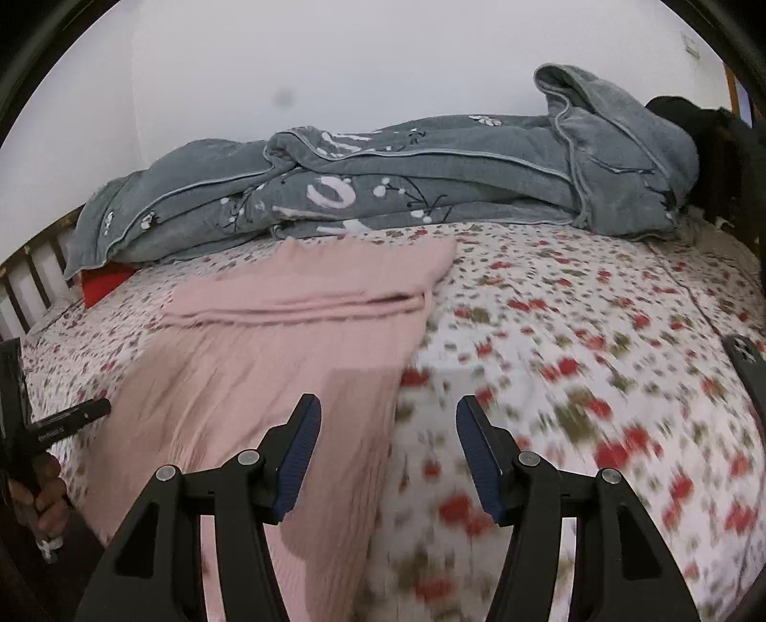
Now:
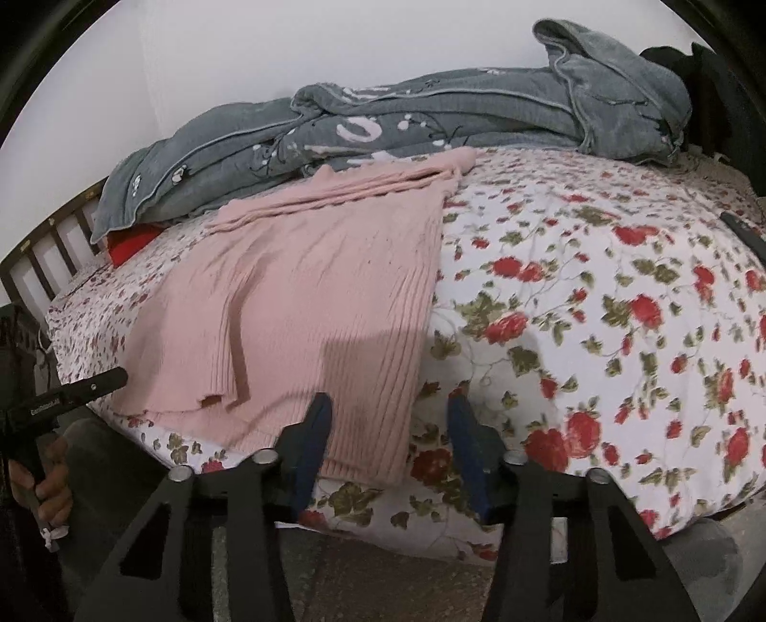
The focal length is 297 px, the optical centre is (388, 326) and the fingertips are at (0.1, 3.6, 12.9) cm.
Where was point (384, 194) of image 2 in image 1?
[341, 319]
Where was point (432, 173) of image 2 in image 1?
[398, 297]
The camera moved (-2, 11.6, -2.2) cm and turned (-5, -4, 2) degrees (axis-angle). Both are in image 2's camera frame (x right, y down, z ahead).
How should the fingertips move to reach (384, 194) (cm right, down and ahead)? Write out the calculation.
In image 1: (341, 319)
Lens distortion: too large to triangulate
Estimated depth ≈ 30.3 cm
Right of the camera ≈ -0.5 cm
Down from the camera ≈ -14.5 cm
Offset = (right, down, depth) - fingertips = (-0.5, -14.5, 30.3) - (0.1, 3.6, 12.9) = (-0.6, -18.1, 17.4) cm
Would the fingertips close on that exact spot? no
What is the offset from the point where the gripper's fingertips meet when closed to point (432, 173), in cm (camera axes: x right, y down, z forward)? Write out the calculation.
In image 1: (398, 297)
Lens distortion: too large to triangulate
Estimated depth ≈ 29.5 cm
Right of the camera ≈ 4.8 cm
Down from the camera ≈ -17.0 cm
Offset = (right, down, depth) - fingertips = (4.8, -17.0, 29.5) - (0.1, 3.6, 12.9) = (4.7, -20.6, 16.6) cm
Would the fingertips close on that exact spot? no
